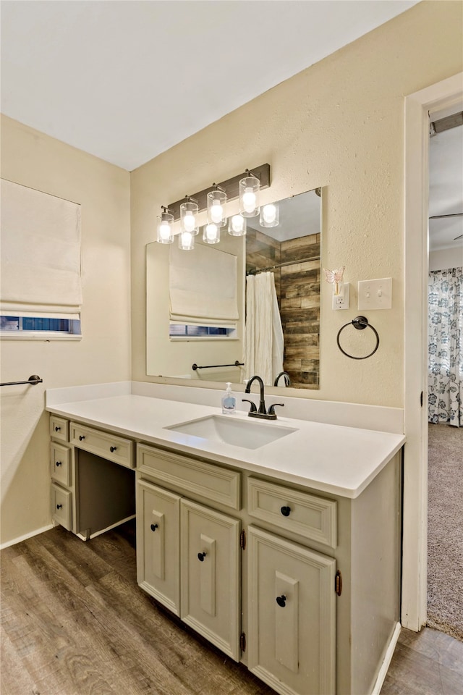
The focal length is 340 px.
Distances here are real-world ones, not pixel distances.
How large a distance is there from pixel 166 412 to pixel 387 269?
1305 millimetres

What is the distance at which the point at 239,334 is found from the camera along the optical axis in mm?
1921

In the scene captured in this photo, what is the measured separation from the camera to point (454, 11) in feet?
4.11

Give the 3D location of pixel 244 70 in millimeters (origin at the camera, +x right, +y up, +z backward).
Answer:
(65, 1347, -1652)

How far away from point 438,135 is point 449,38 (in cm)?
108

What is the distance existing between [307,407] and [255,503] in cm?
64

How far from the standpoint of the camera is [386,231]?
4.67 feet

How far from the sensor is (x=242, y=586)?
3.78 ft

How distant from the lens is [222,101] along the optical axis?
1858mm

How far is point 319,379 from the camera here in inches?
63.6

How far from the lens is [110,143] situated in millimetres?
2209

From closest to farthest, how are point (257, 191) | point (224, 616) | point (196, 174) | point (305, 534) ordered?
point (305, 534) → point (224, 616) → point (257, 191) → point (196, 174)

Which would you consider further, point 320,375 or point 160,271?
point 160,271

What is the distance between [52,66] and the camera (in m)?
1.63

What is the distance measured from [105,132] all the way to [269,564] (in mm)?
2434

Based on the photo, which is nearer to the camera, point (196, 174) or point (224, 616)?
point (224, 616)

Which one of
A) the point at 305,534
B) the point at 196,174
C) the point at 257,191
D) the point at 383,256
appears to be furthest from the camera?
the point at 196,174

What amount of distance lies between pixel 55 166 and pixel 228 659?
2.70m

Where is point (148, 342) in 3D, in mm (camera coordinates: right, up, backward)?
(-595, 39, -2439)

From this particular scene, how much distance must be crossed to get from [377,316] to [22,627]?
196cm

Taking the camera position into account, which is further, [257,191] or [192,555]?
[257,191]

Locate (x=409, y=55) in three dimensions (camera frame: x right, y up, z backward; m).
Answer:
(0.71, 1.16, -1.35)

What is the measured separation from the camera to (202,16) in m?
1.39
